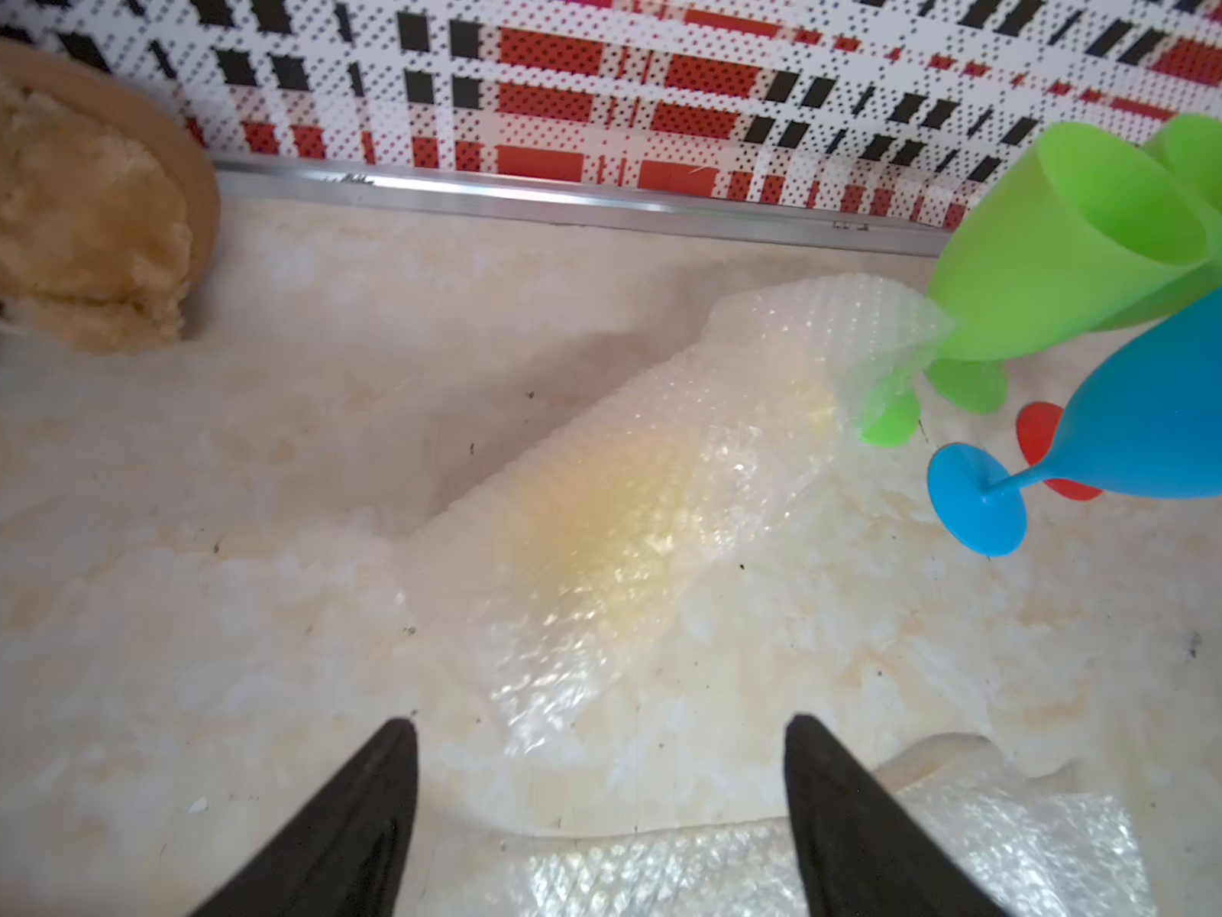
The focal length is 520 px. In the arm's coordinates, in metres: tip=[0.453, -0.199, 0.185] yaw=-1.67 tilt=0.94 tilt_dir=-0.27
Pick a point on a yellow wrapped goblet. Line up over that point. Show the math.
Yellow wrapped goblet: pixel (632, 507)
Spot straight below the gripper: (534, 733)
Offset right in the picture ~ 0.035 m
Offset up in the picture ~ 0.078 m
Picture right, in the arm's axes = (cos(yaw), sin(yaw)) = (cos(-1.67), sin(-1.67)) = (-0.099, -0.995)
Picture up, in the arm's axes = (-sin(yaw), cos(yaw)) = (0.995, -0.099)
Move = offset right * picture right + offset up * picture up = 0.035 * (-0.099, -0.995) + 0.078 * (0.995, -0.099) = (0.074, -0.043) m
New position = tip + move = (0.453, -0.199) + (0.074, -0.043) = (0.527, -0.242) m
Length of the move = sqrt(0.074**2 + (-0.043)**2) = 0.086 m
Lined up already (within 0.02 m)? 0.086 >= 0.02, so no
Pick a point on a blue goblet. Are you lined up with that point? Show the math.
Blue goblet: pixel (1191, 405)
Spot straight below the gripper: (534, 733)
Offset right in the picture ~ 0.269 m
Offset up in the picture ~ 0.116 m
Picture right, in the arm's axes = (cos(yaw), sin(yaw)) = (cos(-1.67), sin(-1.67)) = (-0.099, -0.995)
Picture up, in the arm's axes = (-sin(yaw), cos(yaw)) = (0.995, -0.099)
Move = offset right * picture right + offset up * picture up = 0.269 * (-0.099, -0.995) + 0.116 * (0.995, -0.099) = (0.089, -0.279) m
New position = tip + move = (0.453, -0.199) + (0.089, -0.279) = (0.542, -0.478) m
Length of the move = sqrt(0.089**2 + (-0.279)**2) = 0.293 m
Lined up (within 0.02 m)? 0.293 >= 0.02, so no
